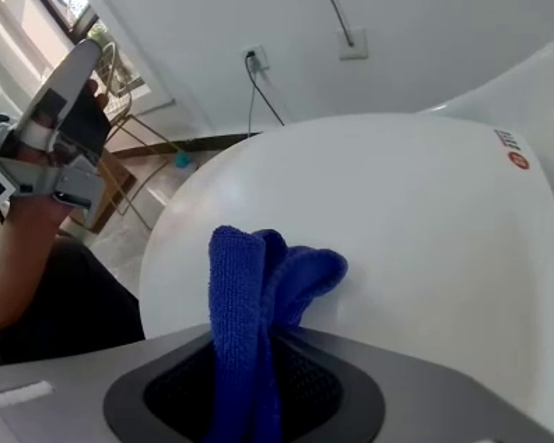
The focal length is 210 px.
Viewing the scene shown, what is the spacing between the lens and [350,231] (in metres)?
0.177

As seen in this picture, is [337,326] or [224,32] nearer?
[337,326]

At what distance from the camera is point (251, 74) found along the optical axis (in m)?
0.711

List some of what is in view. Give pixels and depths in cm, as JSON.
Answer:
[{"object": "blue cloth", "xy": [249, 316], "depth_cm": 8.0}]

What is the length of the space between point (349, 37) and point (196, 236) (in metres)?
0.720

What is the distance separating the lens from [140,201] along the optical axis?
108.0 centimetres

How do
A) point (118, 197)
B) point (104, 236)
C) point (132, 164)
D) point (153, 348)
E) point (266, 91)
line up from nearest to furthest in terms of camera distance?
point (153, 348) → point (266, 91) → point (104, 236) → point (118, 197) → point (132, 164)

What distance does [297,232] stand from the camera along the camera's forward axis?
19.4cm

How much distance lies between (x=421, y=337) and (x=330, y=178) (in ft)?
0.529

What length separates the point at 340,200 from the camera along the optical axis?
0.647 ft

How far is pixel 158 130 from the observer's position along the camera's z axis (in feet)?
3.782

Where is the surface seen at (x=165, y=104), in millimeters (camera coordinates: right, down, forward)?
(-587, -639, 952)

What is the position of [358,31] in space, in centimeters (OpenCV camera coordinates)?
(26.2, -56.2, 49.1)

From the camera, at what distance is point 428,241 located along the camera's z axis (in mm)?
147

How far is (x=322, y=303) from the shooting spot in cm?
15.2

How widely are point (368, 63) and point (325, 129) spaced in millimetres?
535

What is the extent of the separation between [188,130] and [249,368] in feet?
4.138

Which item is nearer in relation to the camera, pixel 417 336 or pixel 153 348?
pixel 153 348
